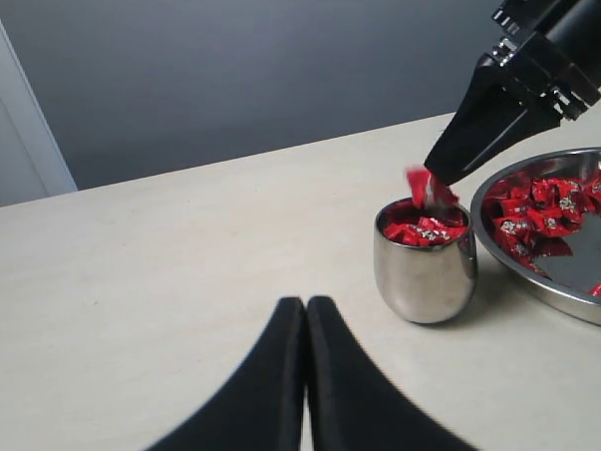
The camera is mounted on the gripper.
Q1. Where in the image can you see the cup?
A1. (x=426, y=270)

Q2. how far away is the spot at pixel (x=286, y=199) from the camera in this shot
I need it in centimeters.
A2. The z-distance from the camera to the spot at pixel (x=286, y=199) is 59.4 centimetres.

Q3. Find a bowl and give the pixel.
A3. (x=555, y=291)

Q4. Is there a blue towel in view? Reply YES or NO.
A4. NO

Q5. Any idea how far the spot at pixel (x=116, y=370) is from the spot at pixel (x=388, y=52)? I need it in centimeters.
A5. As the crow flies, the spot at pixel (x=116, y=370) to the spot at pixel (x=388, y=52) is 76.6 centimetres.

